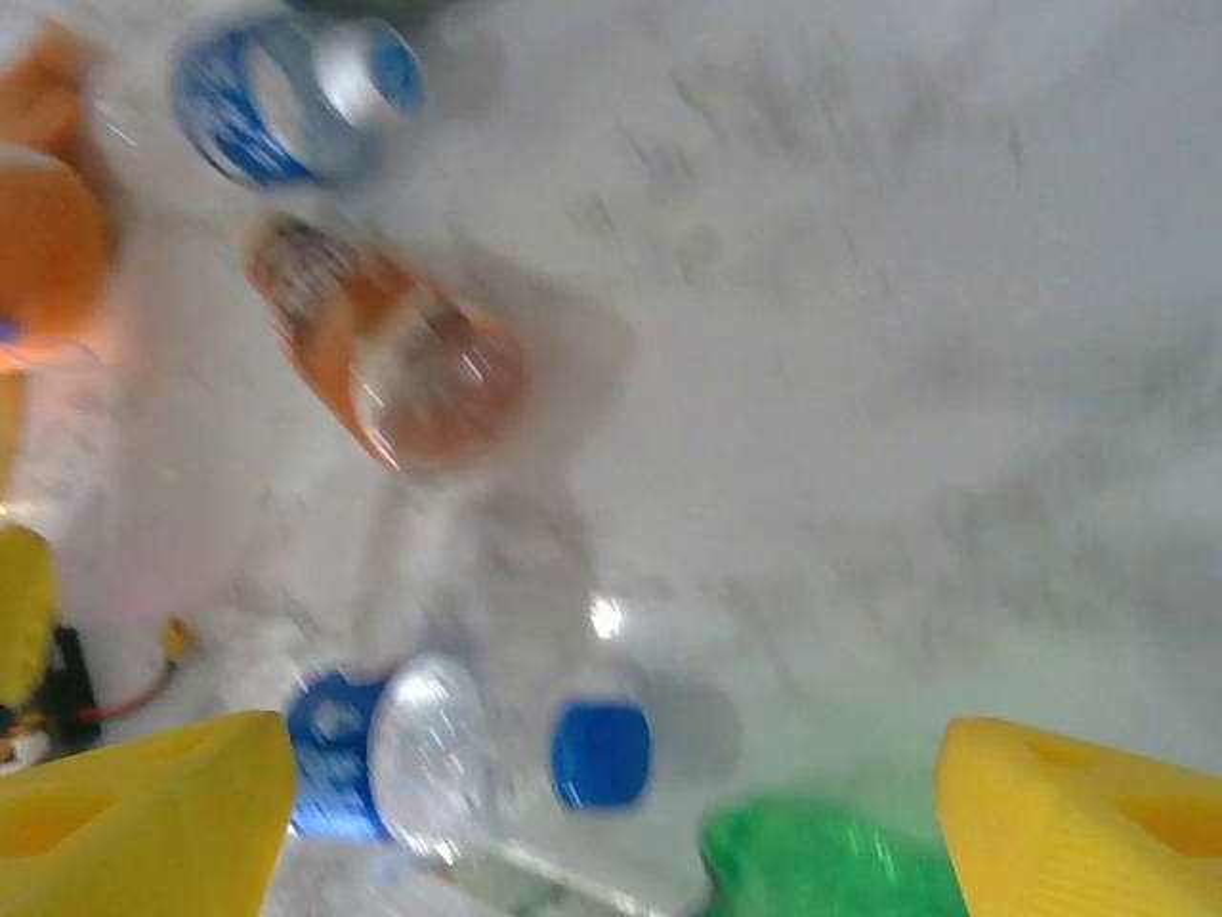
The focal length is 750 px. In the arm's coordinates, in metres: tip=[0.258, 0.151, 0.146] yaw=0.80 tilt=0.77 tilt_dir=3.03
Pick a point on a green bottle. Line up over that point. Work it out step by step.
Green bottle: pixel (787, 854)
Where the gripper would land: (864, 660)
Error right in the picture ≈ -0.009 m
Error up in the picture ≈ -0.039 m
Picture right, in the arm's axes = (cos(yaw), sin(yaw)) = (cos(0.80), sin(0.80)) = (0.697, 0.717)
Picture up, in the arm's axes = (-sin(yaw), cos(yaw)) = (-0.717, 0.697)
Move = error right · picture right + error up · picture up = -0.009 · (0.697, 0.717) + (-0.039) · (-0.717, 0.697) = (0.022, -0.034) m
New position = tip + move = (0.258, 0.151) + (0.022, -0.034) = (0.280, 0.117) m
Length of the move = √(0.022² + (-0.034)²) = 0.040 m
Already lined up (within 0.02 m)? 0.040 ≥ 0.02, so no
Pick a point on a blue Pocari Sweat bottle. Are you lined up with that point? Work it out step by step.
Blue Pocari Sweat bottle: pixel (287, 96)
Where the gripper would land: (864, 660)
Error right in the picture ≈ -0.180 m
Error up in the picture ≈ 0.195 m
Picture right, in the arm's axes = (cos(yaw), sin(yaw)) = (cos(0.80), sin(0.80)) = (0.697, 0.717)
Picture up, in the arm's axes = (-sin(yaw), cos(yaw)) = (-0.717, 0.697)
Move = error right · picture right + error up · picture up = -0.180 · (0.697, 0.717) + 0.195 · (-0.717, 0.697) = (-0.265, 0.007) m
New position = tip + move = (0.258, 0.151) + (-0.265, 0.007) = (-0.007, 0.158) m
Length of the move = √((-0.265)² + 0.007²) = 0.265 m
Lined up (within 0.02 m)? 0.265 ≥ 0.02, so no
